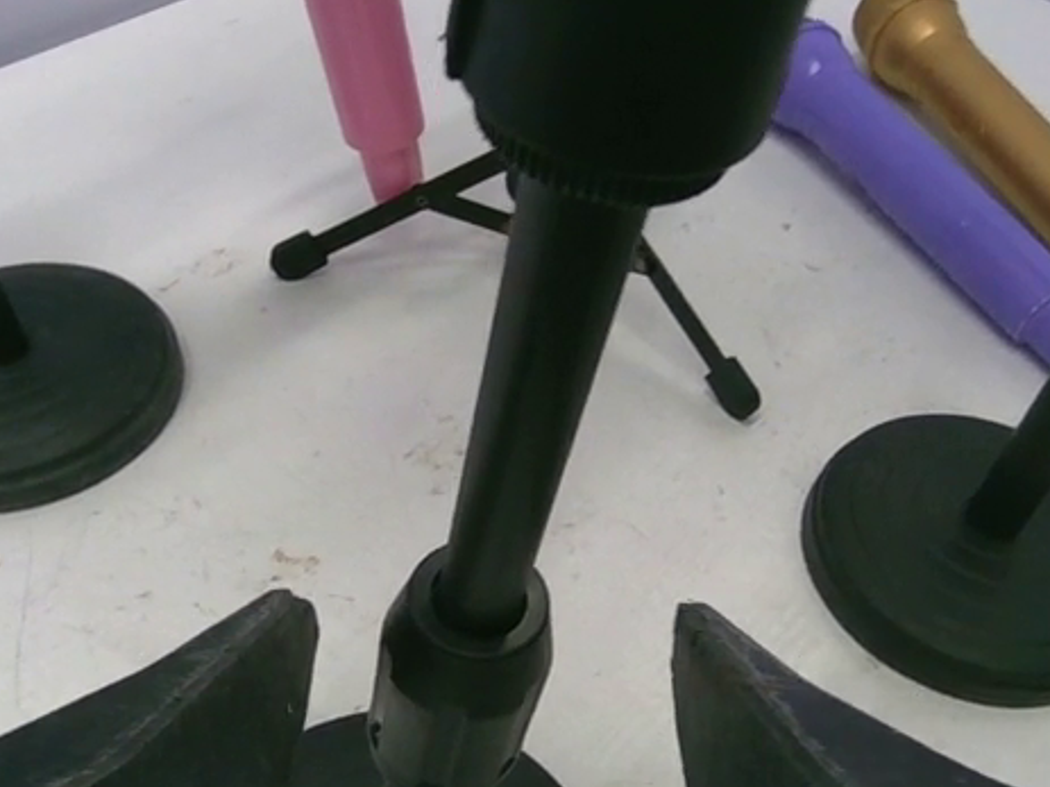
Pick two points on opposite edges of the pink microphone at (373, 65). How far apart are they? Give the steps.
True size ≈ 3.2 cm
Edge pixels: (326, 79), (412, 54)
Size in pixels = √((412 - 326)² + (79 - 54)²) = 90 px
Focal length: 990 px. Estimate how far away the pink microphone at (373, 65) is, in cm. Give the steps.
Depth = focal length × true size / size in pixels = 990 × 3.2 / 90 = 35.2 cm
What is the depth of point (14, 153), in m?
0.454
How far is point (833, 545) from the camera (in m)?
0.316
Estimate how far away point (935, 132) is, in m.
0.488
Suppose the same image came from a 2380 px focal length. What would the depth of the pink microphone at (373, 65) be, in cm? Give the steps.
Depth = focal length × true size / size in pixels = 2380 × 3.2 / 90 = 84.6 cm
